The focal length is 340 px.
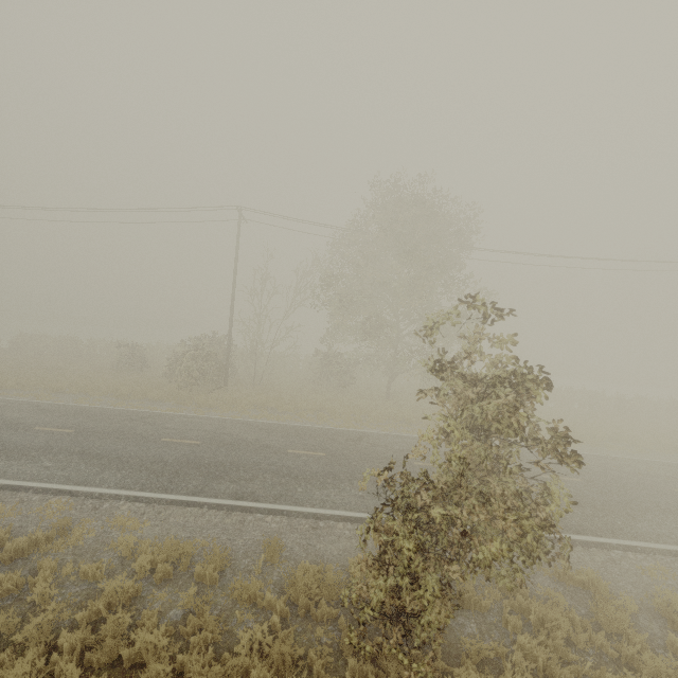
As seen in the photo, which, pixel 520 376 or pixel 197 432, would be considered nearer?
pixel 520 376

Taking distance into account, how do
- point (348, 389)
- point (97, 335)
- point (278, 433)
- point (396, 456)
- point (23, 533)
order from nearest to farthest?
point (23, 533)
point (396, 456)
point (278, 433)
point (348, 389)
point (97, 335)

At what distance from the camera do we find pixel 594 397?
86.6ft

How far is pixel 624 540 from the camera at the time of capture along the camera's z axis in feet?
31.6

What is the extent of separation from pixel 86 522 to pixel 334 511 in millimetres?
6348

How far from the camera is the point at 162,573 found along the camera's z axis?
703 cm

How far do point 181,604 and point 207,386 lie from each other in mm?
18183

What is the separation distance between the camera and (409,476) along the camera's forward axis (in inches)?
230

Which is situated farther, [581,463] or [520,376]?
[520,376]

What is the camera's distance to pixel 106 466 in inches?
432

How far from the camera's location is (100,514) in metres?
8.95

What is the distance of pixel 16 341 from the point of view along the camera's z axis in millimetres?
30969

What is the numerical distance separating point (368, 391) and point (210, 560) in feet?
61.0

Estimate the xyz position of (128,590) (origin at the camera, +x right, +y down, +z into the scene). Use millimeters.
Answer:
(-3976, 4758, 6410)

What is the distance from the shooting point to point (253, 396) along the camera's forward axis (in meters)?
21.4

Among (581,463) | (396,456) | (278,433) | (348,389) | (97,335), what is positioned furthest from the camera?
(97,335)

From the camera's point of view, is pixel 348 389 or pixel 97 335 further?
pixel 97 335
